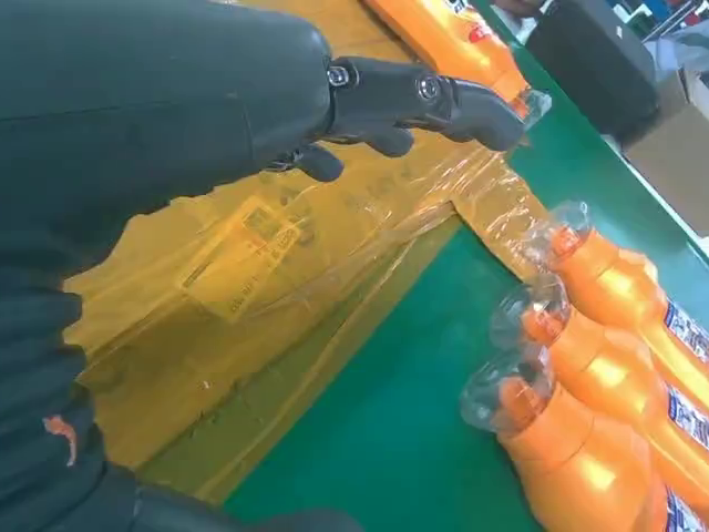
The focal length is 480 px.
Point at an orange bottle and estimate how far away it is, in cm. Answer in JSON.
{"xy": [597, 357], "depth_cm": 29.9}
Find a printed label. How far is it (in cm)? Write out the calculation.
Location: (238, 259)
Opposite edges: (213, 238), (266, 280)
Apparent size = √((266 − 213)² + (280 − 238)²) = 68 px
Real size ≈ 3.4 cm
Depth = focal length × real size / apparent size = 480 × 3.4 / 68 = 24.0 cm
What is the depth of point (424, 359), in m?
0.29
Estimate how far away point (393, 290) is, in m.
0.31
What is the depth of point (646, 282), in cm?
36.7
